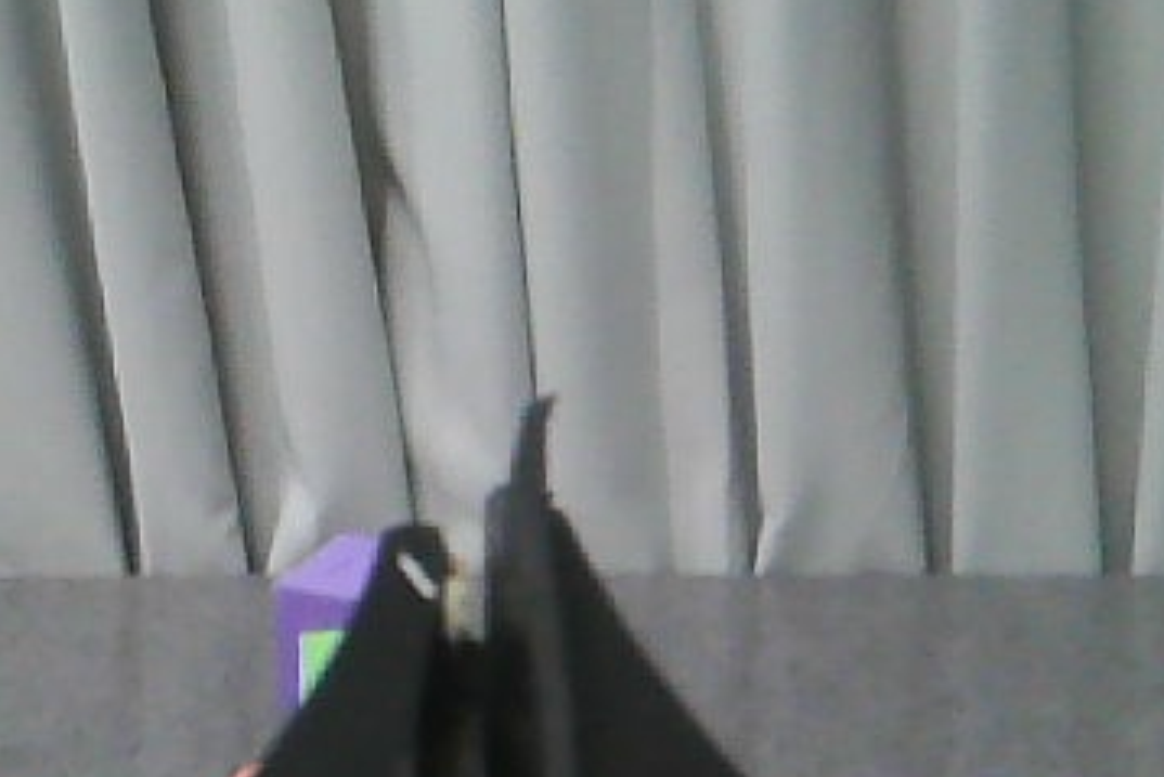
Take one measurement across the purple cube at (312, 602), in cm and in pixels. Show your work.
Physical size ≈ 7.0 cm
Opposite edges: (276, 685), (343, 533)
Size in the image = √((343 - 276)² + (685 - 533)²) = 166 px
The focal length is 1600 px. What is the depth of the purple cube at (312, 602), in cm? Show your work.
Distance = focal length · physical size / size in the image = 1600 · 7.0 / 166 = 67.5 cm
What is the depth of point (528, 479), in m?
0.124
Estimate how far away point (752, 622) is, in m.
0.766
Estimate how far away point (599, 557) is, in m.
0.831
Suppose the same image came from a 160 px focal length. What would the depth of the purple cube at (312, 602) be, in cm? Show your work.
Distance = focal length · physical size / size in the image = 160 · 7.0 / 166 = 6.7 cm
